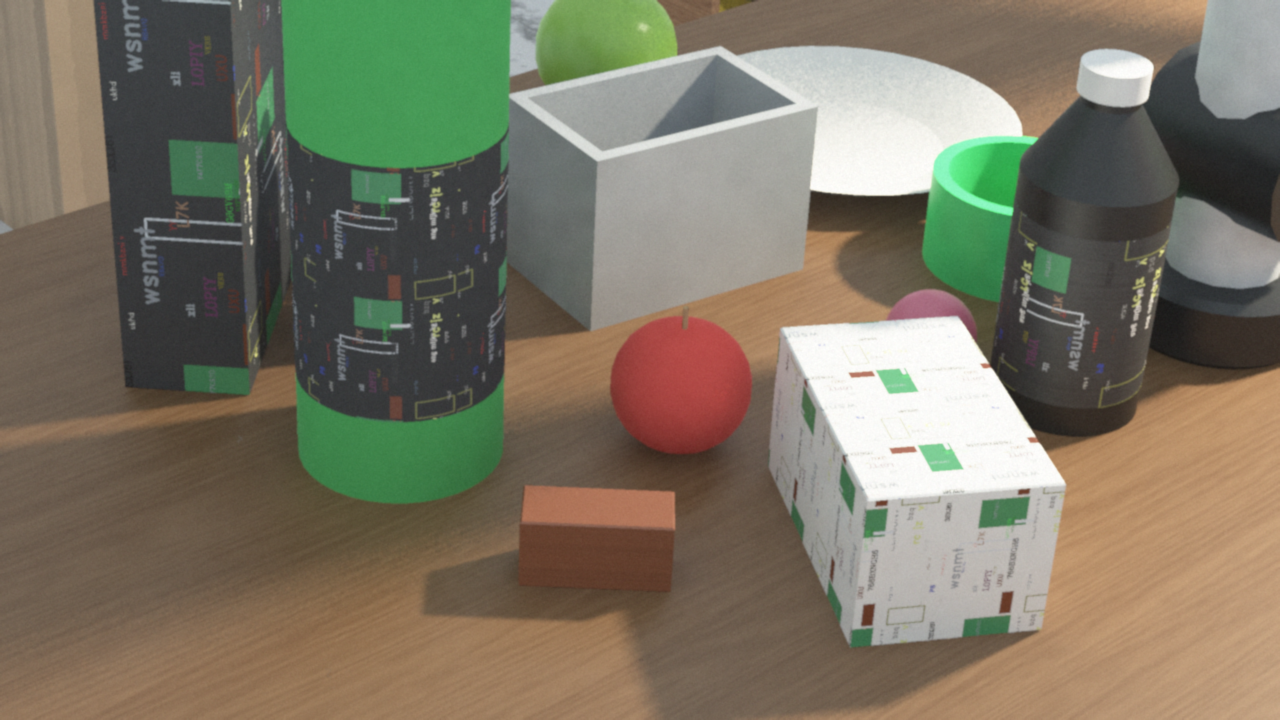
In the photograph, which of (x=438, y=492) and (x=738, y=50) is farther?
(x=738, y=50)

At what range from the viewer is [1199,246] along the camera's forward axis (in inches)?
42.00

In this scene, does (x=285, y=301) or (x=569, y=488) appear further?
(x=285, y=301)

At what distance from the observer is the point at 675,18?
2.839 metres

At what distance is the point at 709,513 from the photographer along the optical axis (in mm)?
954

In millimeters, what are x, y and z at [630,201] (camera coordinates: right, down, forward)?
(-4, -73, 1054)

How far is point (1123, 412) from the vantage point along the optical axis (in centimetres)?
102.1

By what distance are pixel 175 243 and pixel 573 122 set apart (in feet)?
0.731

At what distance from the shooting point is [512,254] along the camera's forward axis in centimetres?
112.5

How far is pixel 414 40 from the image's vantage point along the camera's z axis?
0.844 m

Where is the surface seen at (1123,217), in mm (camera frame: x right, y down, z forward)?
(203, -60, 962)

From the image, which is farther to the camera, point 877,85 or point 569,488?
point 877,85

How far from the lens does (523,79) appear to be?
4.333 feet

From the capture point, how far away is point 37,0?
2670 millimetres

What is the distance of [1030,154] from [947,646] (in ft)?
0.751

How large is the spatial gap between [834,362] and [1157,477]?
167 mm

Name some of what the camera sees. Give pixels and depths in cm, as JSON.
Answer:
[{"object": "box", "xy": [596, 538], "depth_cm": 89.2}]

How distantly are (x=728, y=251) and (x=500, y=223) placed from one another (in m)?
0.213
